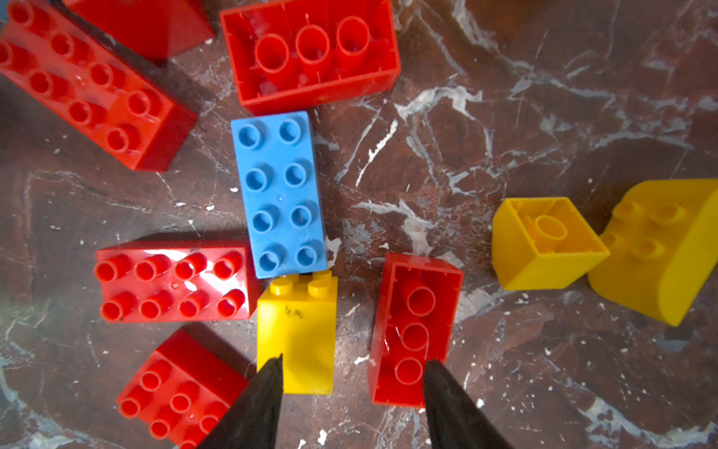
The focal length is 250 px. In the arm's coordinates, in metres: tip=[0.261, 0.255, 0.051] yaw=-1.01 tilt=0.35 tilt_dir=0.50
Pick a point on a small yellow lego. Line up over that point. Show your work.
Small yellow lego: pixel (297, 303)
Where the gripper would land: (345, 317)
Offset right in the image ≈ -0.019 m
Offset up in the image ≈ 0.021 m
Image right, in the arm's axes = (cos(yaw), sin(yaw)) = (cos(-1.01), sin(-1.01)) = (0.532, -0.847)
Image up, in the arm's axes = (-sin(yaw), cos(yaw)) = (0.847, 0.532)
Move = offset right × image right + offset up × image up = -0.019 × (0.532, -0.847) + 0.021 × (0.847, 0.532) = (0.008, 0.027) m
New position = tip + move = (0.261, 0.255) + (0.008, 0.027) = (0.269, 0.282) m
Distance to move = √(0.008² + 0.027²) = 0.028 m
Already lined up (within 0.02 m)? 0.028 ≥ 0.02, so no
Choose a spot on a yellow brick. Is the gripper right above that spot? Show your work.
Yellow brick: pixel (547, 247)
Where the gripper would land: (345, 317)
Offset right in the image ≈ 0.091 m
Offset up in the image ≈ 0.039 m
Image right, in the arm's axes = (cos(yaw), sin(yaw)) = (cos(-1.01), sin(-1.01)) = (0.532, -0.847)
Image up, in the arm's axes = (-sin(yaw), cos(yaw)) = (0.847, 0.532)
Move = offset right × image right + offset up × image up = 0.091 × (0.532, -0.847) + 0.039 × (0.847, 0.532) = (0.081, -0.056) m
New position = tip + move = (0.261, 0.255) + (0.081, -0.056) = (0.342, 0.199) m
Distance to move = √(0.081² + (-0.056)²) = 0.098 m
Lined up (within 0.02 m)? 0.098 ≥ 0.02, so no
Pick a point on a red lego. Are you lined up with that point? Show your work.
Red lego: pixel (53, 61)
Where the gripper would land: (345, 317)
Offset right in the image ≈ -0.111 m
Offset up in the image ≈ 0.110 m
Image right, in the arm's axes = (cos(yaw), sin(yaw)) = (cos(-1.01), sin(-1.01)) = (0.532, -0.847)
Image up, in the arm's axes = (-sin(yaw), cos(yaw)) = (0.847, 0.532)
Move = offset right × image right + offset up × image up = -0.111 × (0.532, -0.847) + 0.110 × (0.847, 0.532) = (0.034, 0.153) m
New position = tip + move = (0.261, 0.255) + (0.034, 0.153) = (0.295, 0.408) m
Distance to move = √(0.034² + 0.153²) = 0.157 m
Lined up (within 0.02 m)? 0.157 ≥ 0.02, so no
